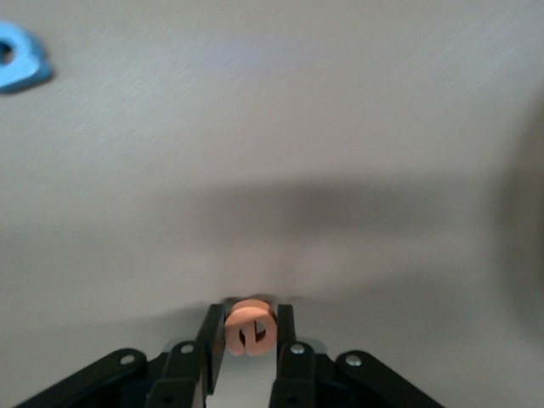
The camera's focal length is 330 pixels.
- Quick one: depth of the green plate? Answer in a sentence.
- I'd need a view that shows the green plate, and this one doesn't.
